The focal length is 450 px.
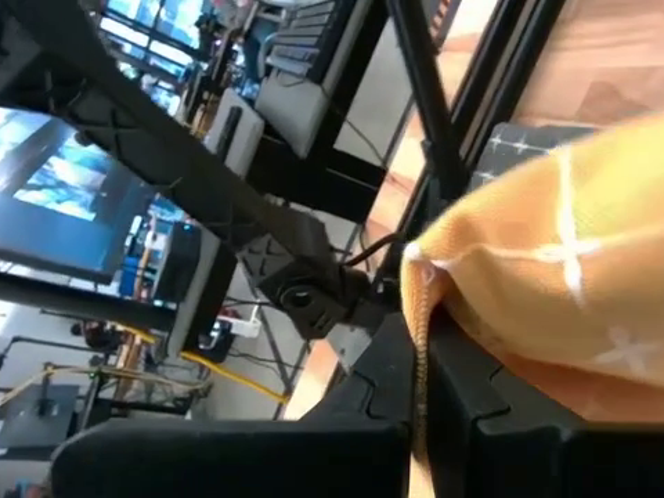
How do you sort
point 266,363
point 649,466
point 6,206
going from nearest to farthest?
point 649,466, point 6,206, point 266,363

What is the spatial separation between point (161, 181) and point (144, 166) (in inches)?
0.56

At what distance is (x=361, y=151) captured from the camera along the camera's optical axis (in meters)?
0.788

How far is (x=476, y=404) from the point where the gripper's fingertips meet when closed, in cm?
4.6

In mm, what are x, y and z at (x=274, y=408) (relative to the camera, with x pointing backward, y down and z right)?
(-2620, 925, -326)

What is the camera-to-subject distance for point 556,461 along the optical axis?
3.8cm

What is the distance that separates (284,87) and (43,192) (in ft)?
1.602

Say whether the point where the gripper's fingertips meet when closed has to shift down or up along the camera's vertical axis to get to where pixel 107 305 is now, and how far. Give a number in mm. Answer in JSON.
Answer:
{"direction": "down", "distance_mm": 83}

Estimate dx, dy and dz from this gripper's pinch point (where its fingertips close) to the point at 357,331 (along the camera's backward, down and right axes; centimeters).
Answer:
(-38.3, 7.0, 0.8)

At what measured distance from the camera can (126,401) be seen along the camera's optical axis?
3.620 meters

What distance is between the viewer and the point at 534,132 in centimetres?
33.7

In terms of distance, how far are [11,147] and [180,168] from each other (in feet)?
2.350

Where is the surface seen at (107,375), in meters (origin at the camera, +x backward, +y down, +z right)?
(-3.626, 0.984, -1.732)

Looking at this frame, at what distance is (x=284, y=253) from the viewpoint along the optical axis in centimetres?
35.7

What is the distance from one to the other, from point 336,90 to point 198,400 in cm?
363.1

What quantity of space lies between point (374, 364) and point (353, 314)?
13.34 inches

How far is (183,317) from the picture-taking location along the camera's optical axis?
2.755ft

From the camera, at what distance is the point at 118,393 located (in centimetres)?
363.6

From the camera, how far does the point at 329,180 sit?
0.809m

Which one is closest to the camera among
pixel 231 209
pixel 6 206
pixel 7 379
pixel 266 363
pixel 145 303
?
pixel 231 209

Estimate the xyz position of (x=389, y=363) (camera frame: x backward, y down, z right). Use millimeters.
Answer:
(-76, 20, 10)

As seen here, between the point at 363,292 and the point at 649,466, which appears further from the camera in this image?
the point at 363,292

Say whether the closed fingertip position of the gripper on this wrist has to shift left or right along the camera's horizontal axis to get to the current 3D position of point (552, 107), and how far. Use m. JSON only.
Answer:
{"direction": "right", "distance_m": 0.162}

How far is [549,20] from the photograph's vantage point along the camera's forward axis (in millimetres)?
381

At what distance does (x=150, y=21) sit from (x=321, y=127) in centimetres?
351.6

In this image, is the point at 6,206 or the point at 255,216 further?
the point at 6,206

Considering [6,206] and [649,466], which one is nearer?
[649,466]
